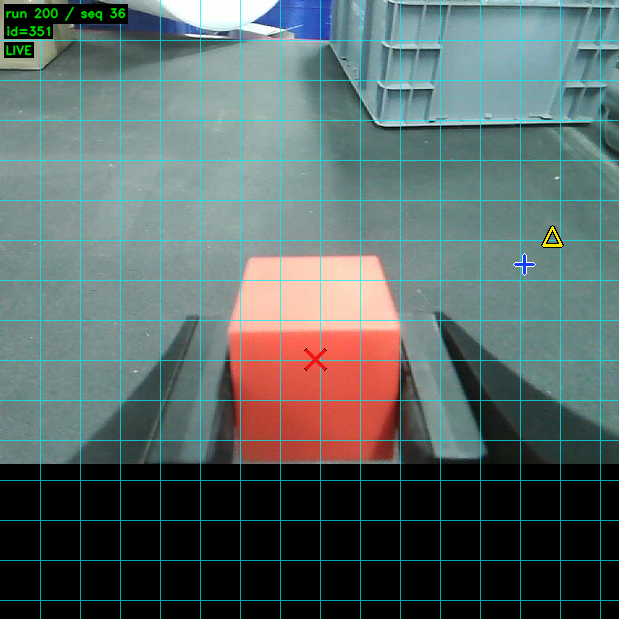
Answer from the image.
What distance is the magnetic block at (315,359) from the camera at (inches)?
3.8 inches
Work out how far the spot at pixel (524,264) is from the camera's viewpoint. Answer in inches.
21.1 inches
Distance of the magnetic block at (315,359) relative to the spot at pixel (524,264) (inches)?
19.7 inches
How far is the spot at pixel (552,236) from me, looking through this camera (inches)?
23.0 inches
